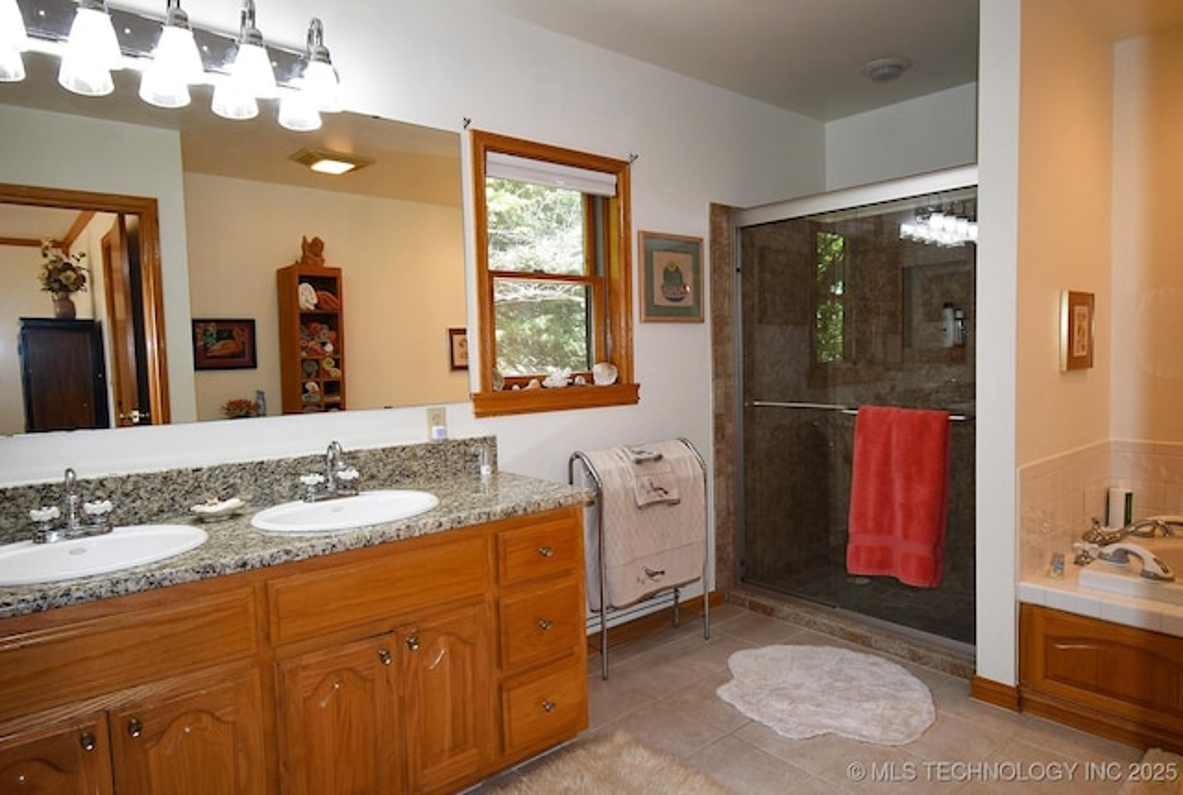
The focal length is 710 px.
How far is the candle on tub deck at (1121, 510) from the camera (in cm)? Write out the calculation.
Opposite edges: (1119, 486), (1119, 528)
Physical size ≈ 17.7 cm
Apparent size = 528 − 486 = 42 px
Distance = focal length × physical size ÷ apparent size = 710 × 17.7 ÷ 42 = 299.2 cm
